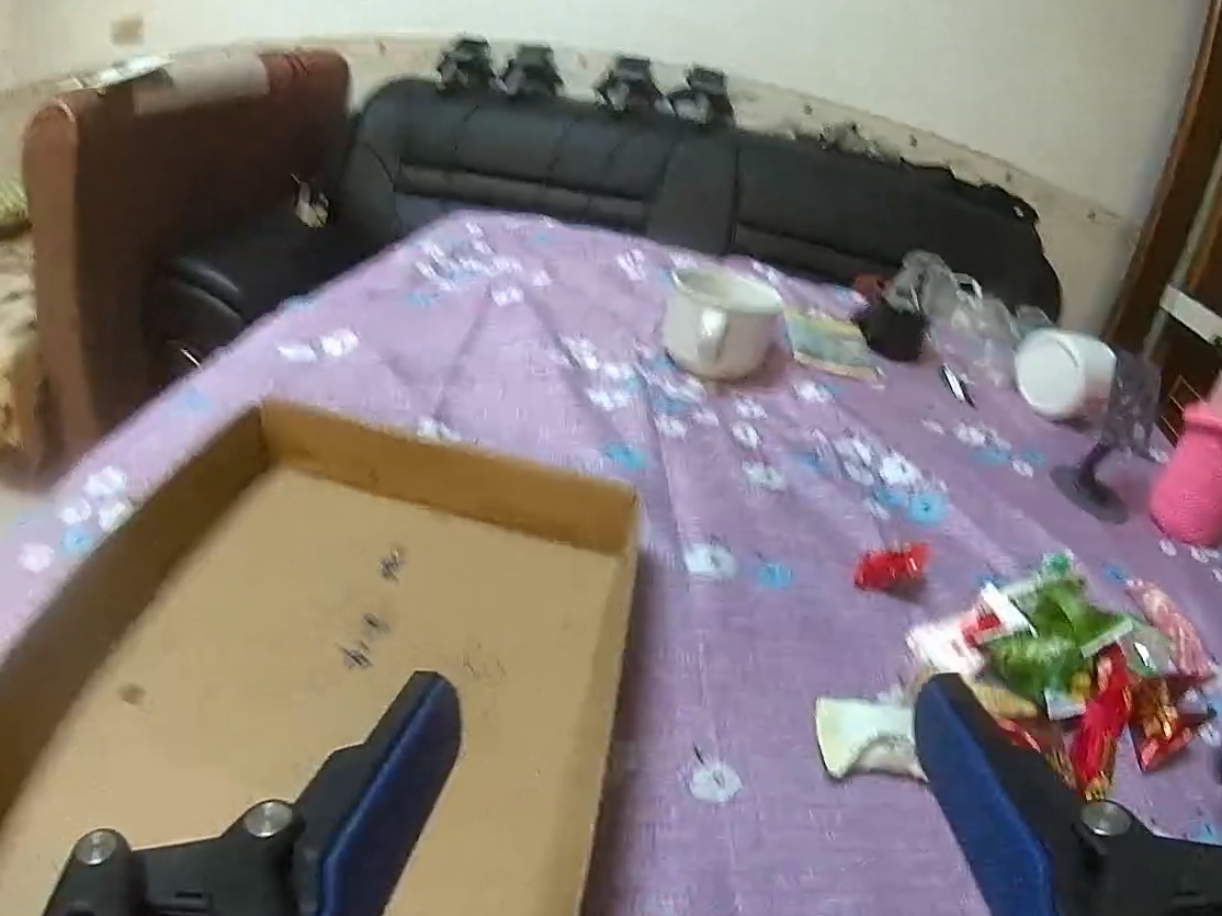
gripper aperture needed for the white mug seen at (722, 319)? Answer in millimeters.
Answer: Looks like 83 millimeters.
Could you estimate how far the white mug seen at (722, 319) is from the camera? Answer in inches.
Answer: Its depth is about 17.6 inches.
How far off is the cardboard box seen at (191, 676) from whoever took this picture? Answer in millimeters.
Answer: 198 millimeters or so.
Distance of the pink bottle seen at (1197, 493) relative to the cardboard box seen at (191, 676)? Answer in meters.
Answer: About 0.668 meters, straight-line.
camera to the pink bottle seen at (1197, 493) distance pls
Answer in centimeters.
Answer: 45.1 centimeters.
